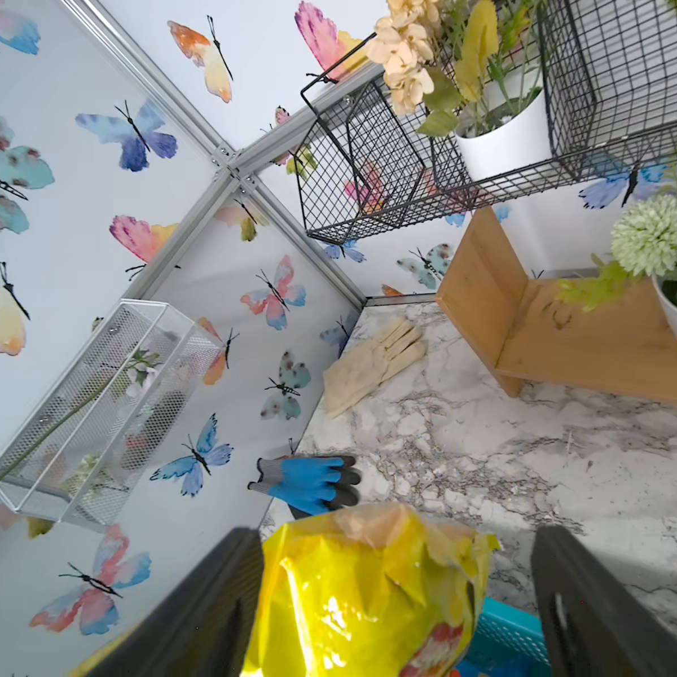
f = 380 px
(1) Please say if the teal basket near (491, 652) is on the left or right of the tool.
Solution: right
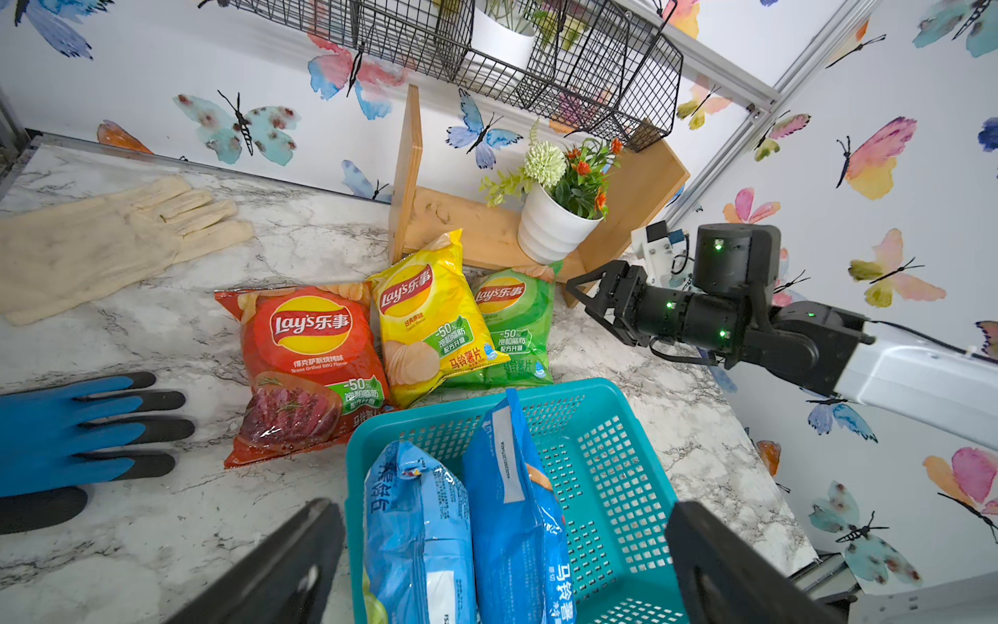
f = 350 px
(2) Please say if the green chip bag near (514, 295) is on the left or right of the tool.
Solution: right
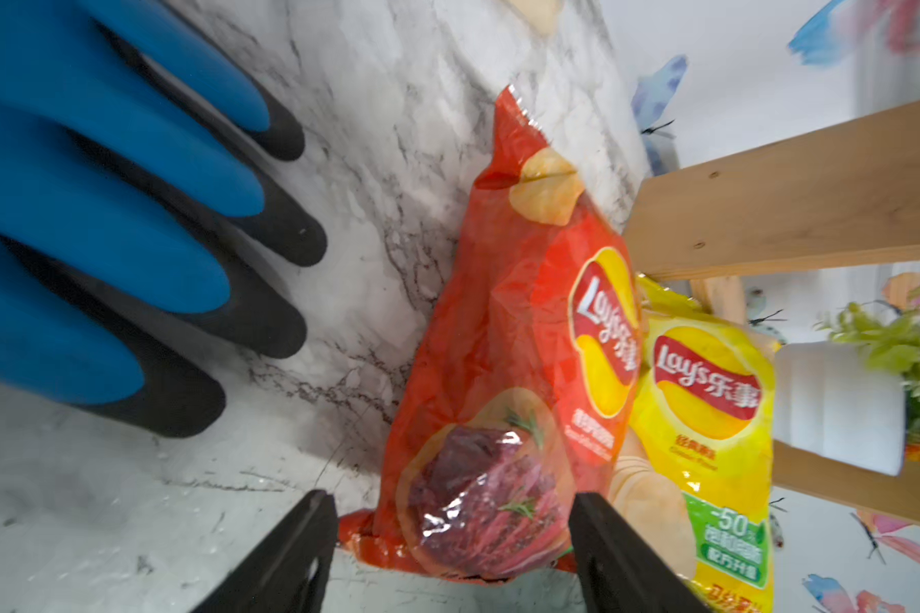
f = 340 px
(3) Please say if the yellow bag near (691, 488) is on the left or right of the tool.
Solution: right
